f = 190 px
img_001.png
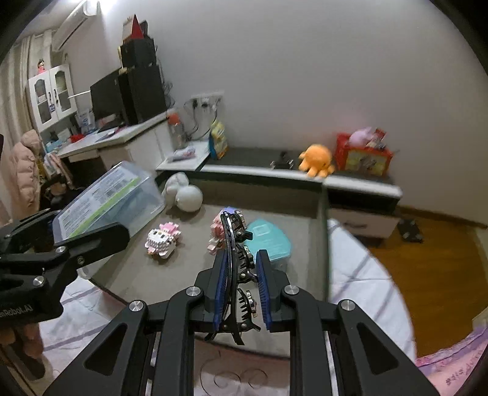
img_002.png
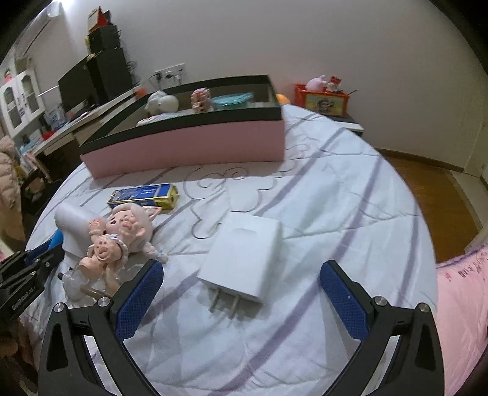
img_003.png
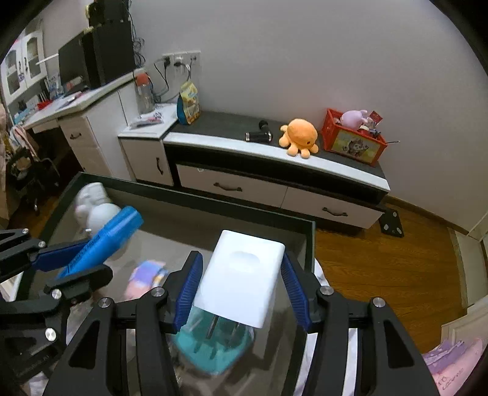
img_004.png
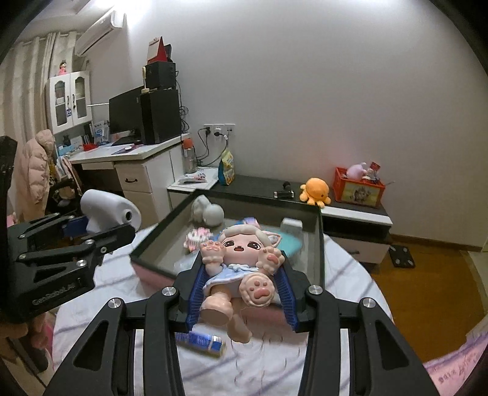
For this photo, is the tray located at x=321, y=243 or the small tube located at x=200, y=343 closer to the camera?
The small tube, by the look of it.
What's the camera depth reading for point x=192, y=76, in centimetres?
It's about 111.9 centimetres away.
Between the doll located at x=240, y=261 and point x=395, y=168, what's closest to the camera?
It's the doll located at x=240, y=261.
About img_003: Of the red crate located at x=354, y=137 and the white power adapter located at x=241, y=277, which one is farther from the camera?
the red crate
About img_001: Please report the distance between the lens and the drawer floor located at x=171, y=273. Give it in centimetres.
22.2 centimetres.
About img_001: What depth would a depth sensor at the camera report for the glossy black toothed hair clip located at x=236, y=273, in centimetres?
The glossy black toothed hair clip located at x=236, y=273 sits about 10.8 centimetres away.
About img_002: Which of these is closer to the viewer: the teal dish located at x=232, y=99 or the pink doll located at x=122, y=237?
The pink doll is closest.
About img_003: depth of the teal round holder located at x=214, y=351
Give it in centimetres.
Around 10.5 centimetres.
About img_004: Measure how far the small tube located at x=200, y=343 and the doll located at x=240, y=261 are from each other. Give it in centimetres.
I'd say 16.5 centimetres.
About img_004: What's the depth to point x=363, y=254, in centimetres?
Estimated at 101.4 centimetres.
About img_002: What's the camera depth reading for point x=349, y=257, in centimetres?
Around 11.2 centimetres.
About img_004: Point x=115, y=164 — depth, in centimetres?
Approximately 103.3 centimetres.
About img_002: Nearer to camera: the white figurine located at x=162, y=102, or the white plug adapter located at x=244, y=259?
The white plug adapter is in front.
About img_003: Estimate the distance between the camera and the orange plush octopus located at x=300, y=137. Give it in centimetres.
75.7 centimetres.
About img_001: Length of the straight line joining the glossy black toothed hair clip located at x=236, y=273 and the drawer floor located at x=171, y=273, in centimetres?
15.0 centimetres or so.
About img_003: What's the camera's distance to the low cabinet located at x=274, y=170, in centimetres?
84.5 centimetres from the camera.
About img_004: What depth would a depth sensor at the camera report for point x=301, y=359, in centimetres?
Approximately 16.7 centimetres.
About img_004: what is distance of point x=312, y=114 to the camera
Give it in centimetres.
Depth: 105.3 centimetres.
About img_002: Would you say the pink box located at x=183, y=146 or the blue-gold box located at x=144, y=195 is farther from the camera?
The pink box, it's more distant.
